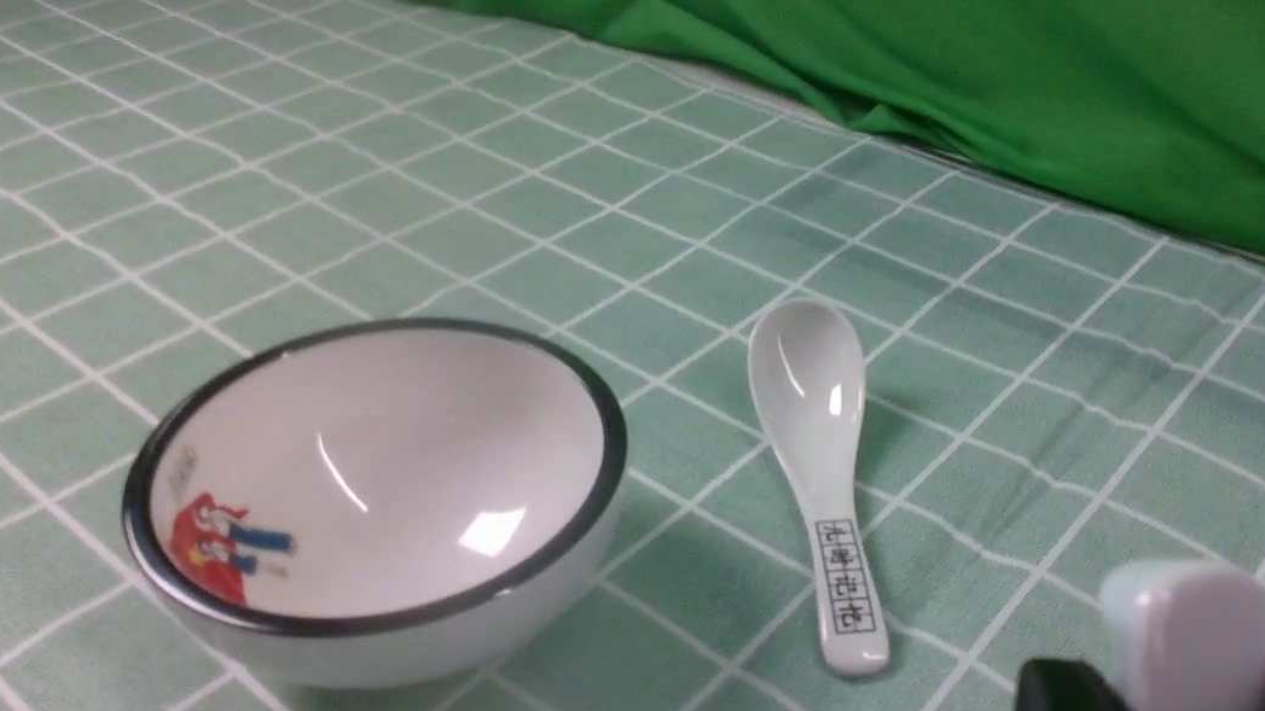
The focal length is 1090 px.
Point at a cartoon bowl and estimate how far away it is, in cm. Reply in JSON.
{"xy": [370, 471], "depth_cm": 29.7}
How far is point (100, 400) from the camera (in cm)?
35.8
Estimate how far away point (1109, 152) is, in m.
0.469
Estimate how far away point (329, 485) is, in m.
0.291
